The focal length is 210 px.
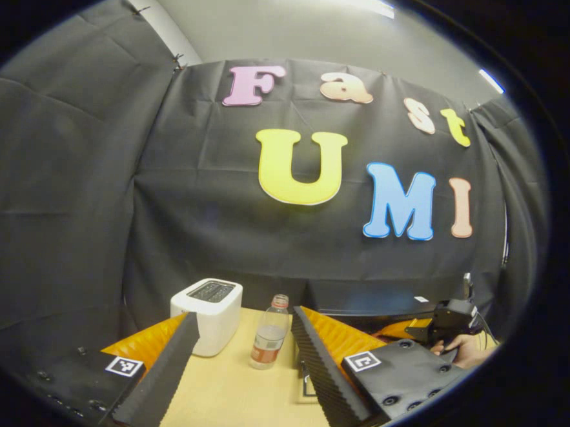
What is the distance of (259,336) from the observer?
1.174 ft

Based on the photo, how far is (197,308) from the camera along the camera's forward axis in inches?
13.61

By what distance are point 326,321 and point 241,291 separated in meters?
0.446

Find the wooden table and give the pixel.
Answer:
[225,404]

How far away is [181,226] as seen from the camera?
699mm

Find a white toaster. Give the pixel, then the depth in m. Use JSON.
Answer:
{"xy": [206, 313], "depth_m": 0.342}

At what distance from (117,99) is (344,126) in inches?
37.75

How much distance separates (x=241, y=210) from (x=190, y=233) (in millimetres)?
216

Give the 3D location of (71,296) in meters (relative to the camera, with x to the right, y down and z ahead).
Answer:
(-0.641, 0.299, 0.324)

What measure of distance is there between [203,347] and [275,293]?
37.3 cm

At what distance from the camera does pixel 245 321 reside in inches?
23.16

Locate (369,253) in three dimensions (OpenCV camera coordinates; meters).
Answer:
(0.323, 0.163, 0.716)

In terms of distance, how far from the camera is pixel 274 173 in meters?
0.744

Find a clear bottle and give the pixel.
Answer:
[266, 340]

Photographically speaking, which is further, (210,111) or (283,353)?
(210,111)

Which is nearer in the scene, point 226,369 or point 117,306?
point 226,369

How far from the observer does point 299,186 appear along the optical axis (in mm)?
733

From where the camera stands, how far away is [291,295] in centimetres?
69.2

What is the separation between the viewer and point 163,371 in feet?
0.175

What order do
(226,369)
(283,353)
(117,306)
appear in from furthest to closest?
(117,306) > (283,353) > (226,369)
